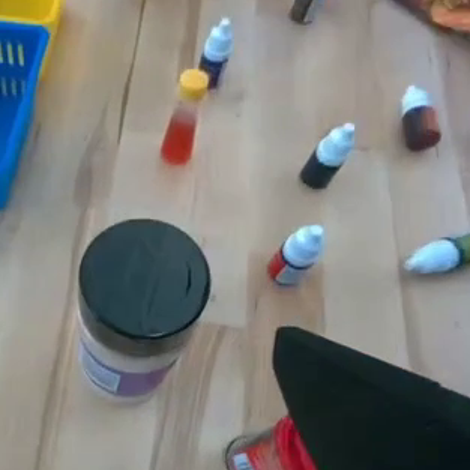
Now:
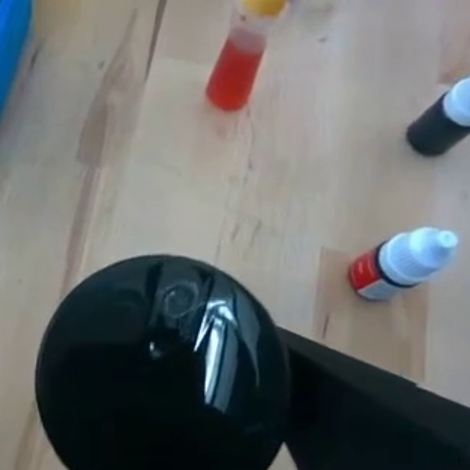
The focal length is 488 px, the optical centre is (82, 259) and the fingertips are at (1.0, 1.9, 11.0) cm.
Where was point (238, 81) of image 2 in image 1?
[182, 144]
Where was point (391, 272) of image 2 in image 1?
[291, 259]
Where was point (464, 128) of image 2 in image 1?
[331, 168]
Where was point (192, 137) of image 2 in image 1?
[154, 183]
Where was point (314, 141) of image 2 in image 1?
[238, 182]
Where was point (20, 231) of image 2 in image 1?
[33, 254]
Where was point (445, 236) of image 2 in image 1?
[315, 228]
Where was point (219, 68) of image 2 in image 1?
[168, 135]
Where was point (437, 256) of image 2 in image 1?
[314, 242]
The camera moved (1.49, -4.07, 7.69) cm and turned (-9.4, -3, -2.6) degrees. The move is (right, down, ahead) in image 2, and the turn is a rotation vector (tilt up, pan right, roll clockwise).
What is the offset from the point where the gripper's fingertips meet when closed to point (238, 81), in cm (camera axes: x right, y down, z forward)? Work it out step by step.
Match in image 1: (182, 144)
Lens distortion: small
Without the rotation = (182, 144) rotated by (9.4, 3, 2.6) degrees = (223, 59)
Disparity in y = 59 − 81 = -22 px
Pixels from centre = 59 − 259 = -200 px
Depth = (focal length × move down − pixels from centre × move ahead) / disparity = (488 × (-4.07) − (-200) × 7.69) / (-22) = (-1986.16 − (-1538)) / (-22) = -448.16 / (-22) = 20.4 cm
Right of the camera = (x − centre x) × depth / focal length = (238 − 82) × 20.4 / 488 = 6.5 cm
Down from the camera = (y − centre y) × depth / focal length = (81 − 259) × 20.4 / 488 = -7.4 cm
From the fingertips = (right, down, depth) − fingertips = (6.5, -7.4, 20.4) − (1.0, 1.9, 11.0) = (5.5, -9.3, 9.4) cm
Would closing now pinch that exact spot? no
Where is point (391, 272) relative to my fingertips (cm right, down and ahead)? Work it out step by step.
Match in image 1: (291, 259)
Lens distortion: small
Without the rotation = (291, 259) rotated by (9.4, 3, 2.6) degrees = (326, 188)
Disparity in y = 188 − 272 = -84 px
Pixels from centre = 188 − 259 = -71 px
Depth = (focal length × move down − pixels from centre × move ahead) / disparity = (488 × (-4.07) − (-71) × 7.69) / (-84) = (-1986.16 − (-545.99)) / (-84) = -1440.17 / (-84) = 17.1 cm
Right of the camera = (x − centre x) × depth / focal length = (391 − 82) × 17.1 / 488 = 10.8 cm
Down from the camera = (y − centre y) × depth / focal length = (272 − 259) × 17.1 / 488 = 0.5 cm
From the fingertips = (right, down, depth) − fingertips = (10.8, 0.5, 17.1) − (1.0, 1.9, 11.0) = (9.8, -1.4, 6.1) cm
Would closing now pinch that exact spot? no
